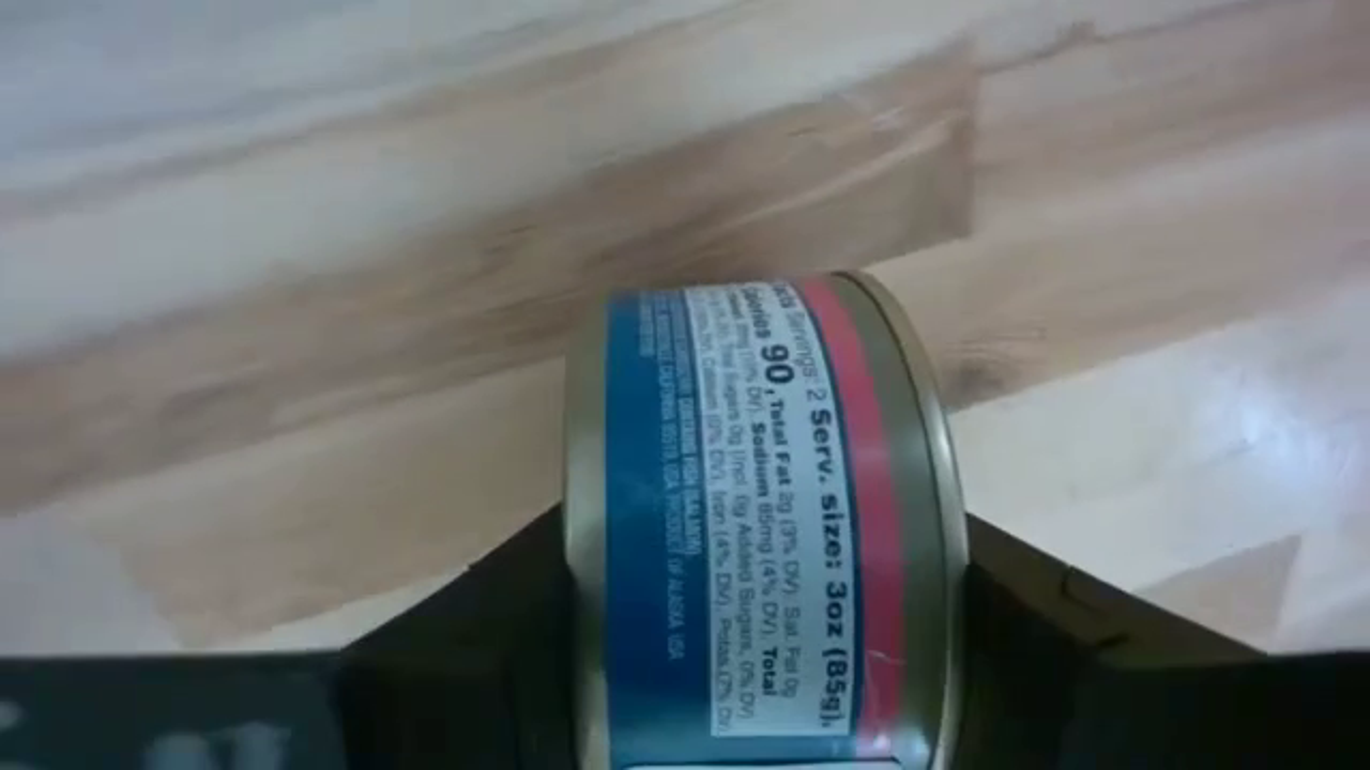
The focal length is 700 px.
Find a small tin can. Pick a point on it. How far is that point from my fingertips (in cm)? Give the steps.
Where the fingertips would meet: at (753, 512), depth ≈ 11.0 cm
Small tin can: at (767, 516), depth ≈ 7.4 cm
Ahead = object depth − fingertip depth = 7.4 − 11.0 = -3.6 cm
Right of the fingertips ≈ -0.2 cm
Down from the fingertips ≈ -0.6 cm
Straight-line distance = √(ahead² + right² + down²) = √((-3.6)² + (-0.2)² + (-0.6)²) = 3.7 cm
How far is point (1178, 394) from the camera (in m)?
0.194
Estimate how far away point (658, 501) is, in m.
0.075
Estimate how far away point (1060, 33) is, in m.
0.142
